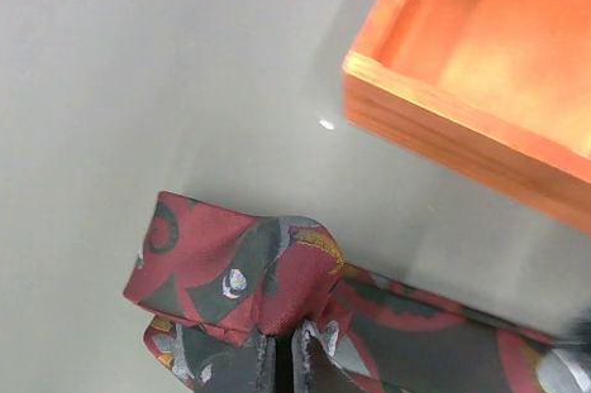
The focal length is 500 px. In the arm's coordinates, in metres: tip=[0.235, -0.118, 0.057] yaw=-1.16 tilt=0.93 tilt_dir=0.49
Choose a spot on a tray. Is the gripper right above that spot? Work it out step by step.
Tray: at (530, 78)
Going straight down, the gripper lands at: (299, 325)
Error right in the picture ≈ 0.088 m
Error up in the picture ≈ 0.092 m
Picture right, in the arm's axes = (cos(yaw), sin(yaw)) = (cos(-1.16), sin(-1.16)) = (0.399, -0.917)
Picture up, in the arm's axes = (-sin(yaw), cos(yaw)) = (0.917, 0.399)
Move = error right × picture right + error up × picture up = 0.088 × (0.399, -0.917) + 0.092 × (0.917, 0.399) = (0.119, -0.044) m
Target = tip + move = (0.235, -0.118) + (0.119, -0.044) = (0.354, -0.162) m
Distance to move = √(0.119² + (-0.044)²) = 0.127 m
Lined up (within 0.02 m)? 0.127 ≥ 0.02, so no
